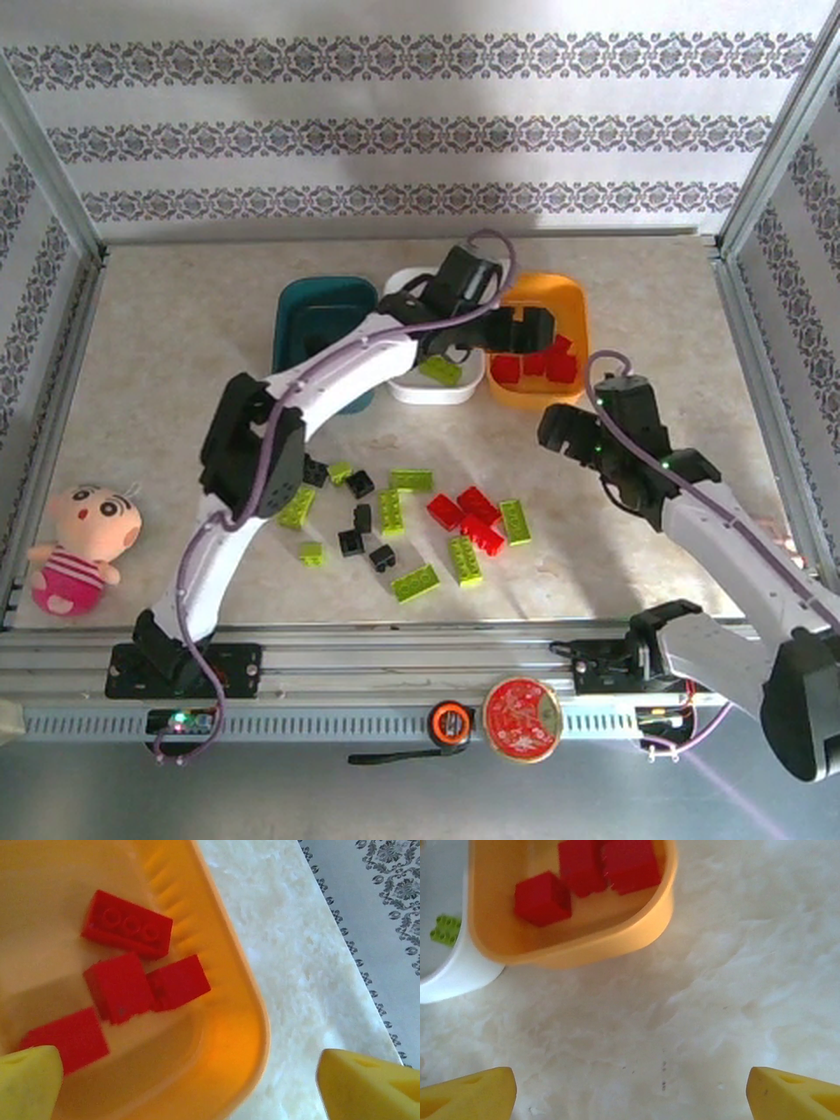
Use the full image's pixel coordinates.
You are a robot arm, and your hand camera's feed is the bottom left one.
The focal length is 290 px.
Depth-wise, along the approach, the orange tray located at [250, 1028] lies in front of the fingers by 10 centimetres.
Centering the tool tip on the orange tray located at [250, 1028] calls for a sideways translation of 5 centimetres to the right.
